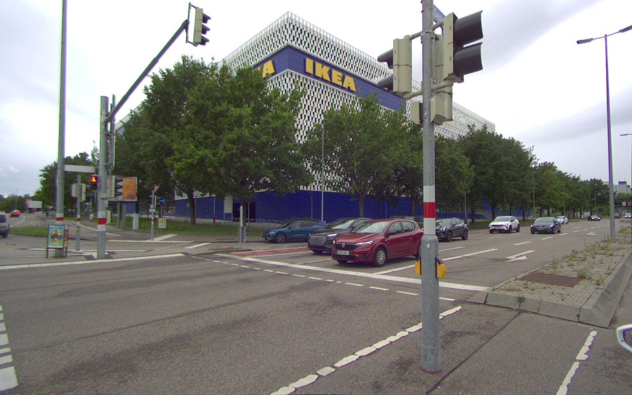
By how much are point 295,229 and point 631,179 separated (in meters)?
40.2

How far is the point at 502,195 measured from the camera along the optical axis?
52.3 meters

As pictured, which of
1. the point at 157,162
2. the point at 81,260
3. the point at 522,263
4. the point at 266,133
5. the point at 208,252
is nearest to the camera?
the point at 522,263

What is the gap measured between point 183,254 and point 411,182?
94.6ft

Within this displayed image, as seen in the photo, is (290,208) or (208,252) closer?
(208,252)

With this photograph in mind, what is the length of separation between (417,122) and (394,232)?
27.1 ft

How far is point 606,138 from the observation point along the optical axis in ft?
53.1

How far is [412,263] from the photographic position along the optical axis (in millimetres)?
10116

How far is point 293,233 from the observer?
22.2 m

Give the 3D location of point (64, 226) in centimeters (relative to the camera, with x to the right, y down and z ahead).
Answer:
(-1032, 105, 1316)

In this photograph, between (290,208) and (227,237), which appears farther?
(290,208)

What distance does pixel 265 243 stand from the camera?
64.2 ft

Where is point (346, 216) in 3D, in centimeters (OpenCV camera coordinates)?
(461, 269, 5357)

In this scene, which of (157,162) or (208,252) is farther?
(157,162)

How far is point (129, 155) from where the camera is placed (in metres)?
44.1

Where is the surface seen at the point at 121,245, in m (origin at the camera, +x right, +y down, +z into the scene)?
(-10.62, 2.35, 17.51)

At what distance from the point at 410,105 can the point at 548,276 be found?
19.1 ft

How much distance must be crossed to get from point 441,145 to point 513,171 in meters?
17.7

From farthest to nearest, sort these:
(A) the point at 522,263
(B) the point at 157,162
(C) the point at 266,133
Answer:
(B) the point at 157,162
(C) the point at 266,133
(A) the point at 522,263

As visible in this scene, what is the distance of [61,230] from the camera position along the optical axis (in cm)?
1281

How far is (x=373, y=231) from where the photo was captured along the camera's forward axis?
34.7 ft

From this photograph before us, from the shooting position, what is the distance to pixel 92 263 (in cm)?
1075

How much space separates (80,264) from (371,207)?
50836 millimetres
